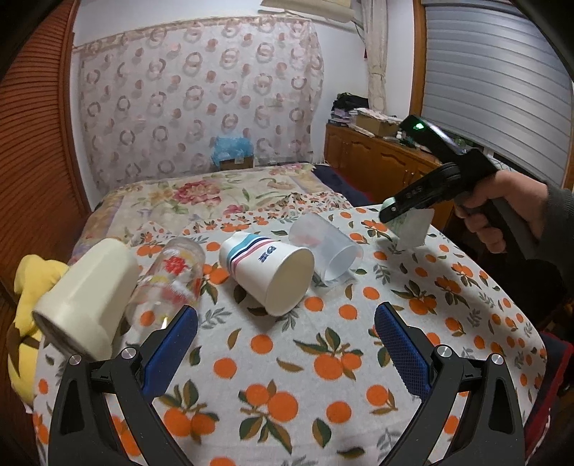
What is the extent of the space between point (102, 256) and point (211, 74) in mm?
1989

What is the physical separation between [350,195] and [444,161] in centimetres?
96.7

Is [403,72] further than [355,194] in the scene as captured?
Yes

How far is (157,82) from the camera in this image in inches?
49.16

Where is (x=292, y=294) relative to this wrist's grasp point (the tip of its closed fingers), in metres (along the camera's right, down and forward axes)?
(0.006, 0.016, 0.086)

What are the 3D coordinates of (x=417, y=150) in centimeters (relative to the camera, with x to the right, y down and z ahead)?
(99.0, -70.8, 135.7)

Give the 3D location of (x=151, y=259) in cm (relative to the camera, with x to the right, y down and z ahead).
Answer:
(-19.2, 2.2, 27.2)

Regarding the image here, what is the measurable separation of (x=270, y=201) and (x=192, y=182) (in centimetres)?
54.2

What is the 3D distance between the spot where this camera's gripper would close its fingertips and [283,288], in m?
0.070

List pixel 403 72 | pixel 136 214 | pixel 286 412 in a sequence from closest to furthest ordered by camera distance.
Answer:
pixel 286 412
pixel 136 214
pixel 403 72

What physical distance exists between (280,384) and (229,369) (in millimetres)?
47

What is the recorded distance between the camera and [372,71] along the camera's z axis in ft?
4.993

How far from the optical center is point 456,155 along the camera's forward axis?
16.8 cm

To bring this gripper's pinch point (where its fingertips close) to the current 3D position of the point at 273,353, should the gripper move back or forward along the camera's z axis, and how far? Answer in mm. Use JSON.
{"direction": "forward", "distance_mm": 53}

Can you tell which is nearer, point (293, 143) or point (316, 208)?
point (316, 208)

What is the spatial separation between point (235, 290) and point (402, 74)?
2.275 m

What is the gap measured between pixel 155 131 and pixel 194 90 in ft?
1.616

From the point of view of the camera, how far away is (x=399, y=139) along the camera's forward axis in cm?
148.6

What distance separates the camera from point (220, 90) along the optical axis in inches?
60.54

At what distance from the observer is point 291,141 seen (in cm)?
202.3

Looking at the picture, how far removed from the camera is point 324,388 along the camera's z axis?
0.513 feet

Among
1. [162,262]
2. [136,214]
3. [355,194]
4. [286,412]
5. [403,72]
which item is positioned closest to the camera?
[286,412]

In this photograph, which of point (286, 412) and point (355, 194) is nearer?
point (286, 412)

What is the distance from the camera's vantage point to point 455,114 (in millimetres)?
1138

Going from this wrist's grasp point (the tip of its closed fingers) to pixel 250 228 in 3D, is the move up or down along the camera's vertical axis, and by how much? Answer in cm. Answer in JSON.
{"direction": "up", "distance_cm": 5.8}

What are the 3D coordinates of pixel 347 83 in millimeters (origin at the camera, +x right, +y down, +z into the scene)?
(653, -1719, 1837)

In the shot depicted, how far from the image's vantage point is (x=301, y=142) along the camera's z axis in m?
2.055
